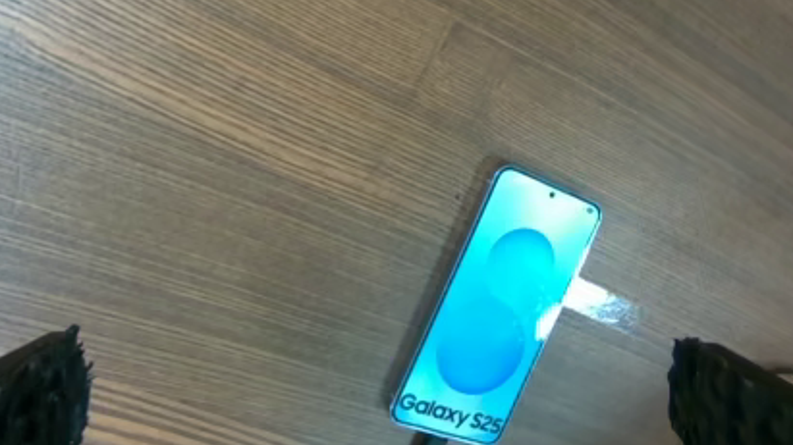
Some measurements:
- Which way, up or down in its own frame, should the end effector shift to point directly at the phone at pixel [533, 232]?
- Down
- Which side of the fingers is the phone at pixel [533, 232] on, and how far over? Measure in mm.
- Right 75 mm
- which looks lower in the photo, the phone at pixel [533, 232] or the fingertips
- The fingertips
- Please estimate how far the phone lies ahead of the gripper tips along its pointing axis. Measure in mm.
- Roughly 206 mm
